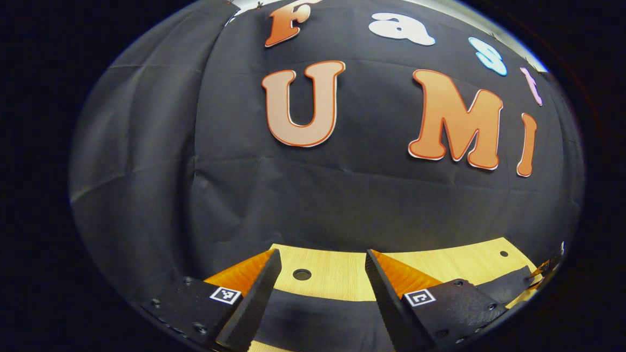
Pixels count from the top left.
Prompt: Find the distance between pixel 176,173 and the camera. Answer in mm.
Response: Somewhere near 467 mm.

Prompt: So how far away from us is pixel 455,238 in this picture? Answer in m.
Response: I'd say 0.463 m.

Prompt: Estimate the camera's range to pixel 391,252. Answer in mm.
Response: Around 548 mm.

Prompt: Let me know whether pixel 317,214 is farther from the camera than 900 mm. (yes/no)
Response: no

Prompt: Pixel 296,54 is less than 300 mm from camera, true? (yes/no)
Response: no

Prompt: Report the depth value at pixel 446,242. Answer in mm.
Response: It's about 481 mm away.

